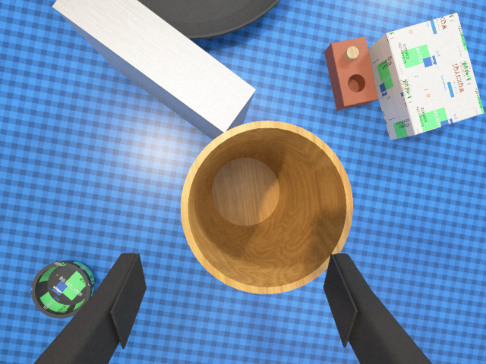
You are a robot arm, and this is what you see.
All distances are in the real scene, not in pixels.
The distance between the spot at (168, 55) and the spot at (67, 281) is 24.2 cm.
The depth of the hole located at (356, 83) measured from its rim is 1.3 cm.
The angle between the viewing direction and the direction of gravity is 4°.
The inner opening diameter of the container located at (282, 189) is 8.3 cm.
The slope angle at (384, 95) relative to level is 90°.
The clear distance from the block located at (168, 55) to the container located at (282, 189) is 0.6 cm.
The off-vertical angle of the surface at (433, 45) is 90°.
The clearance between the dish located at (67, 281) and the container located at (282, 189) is 13.3 cm.
